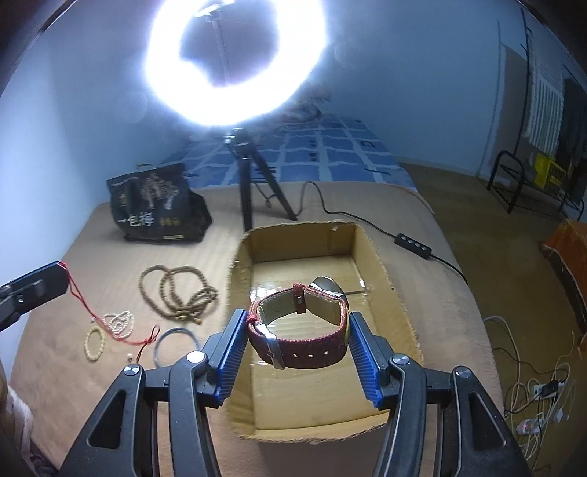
deeper of the tripod at <239, 141> and the red-strapped watch: the tripod
the red-strapped watch width estimate: 0.050 meters
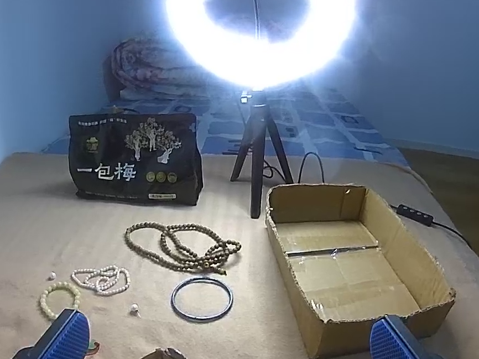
deeper of the black snack bag and the cardboard box at <351, 266>: the black snack bag
the black snack bag width estimate: 0.151 meters
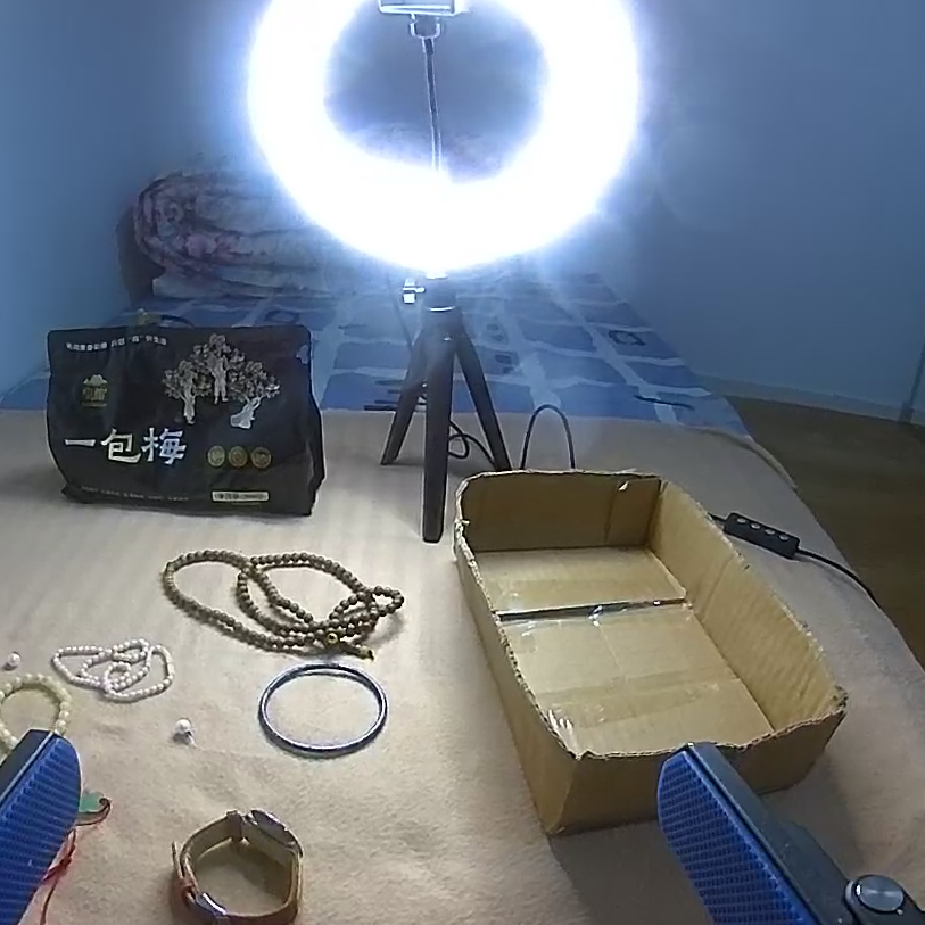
deeper of the brown-strapped wristwatch and the cardboard box at <632, 637>: the cardboard box
the black bag width estimate: 0.150 meters
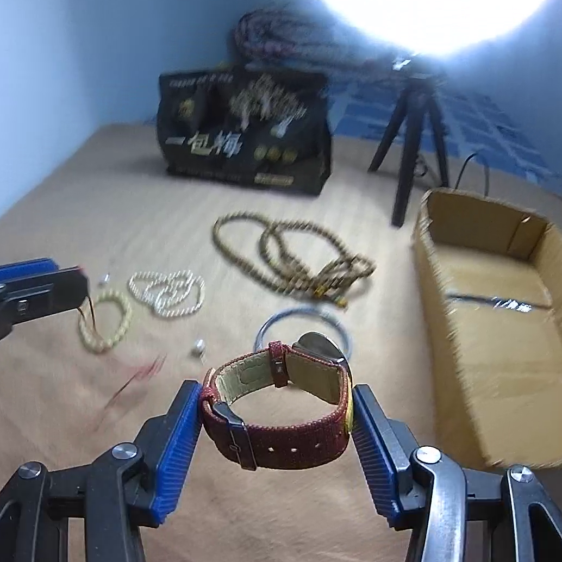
deeper of the red-strapped watch and the black bag: the black bag
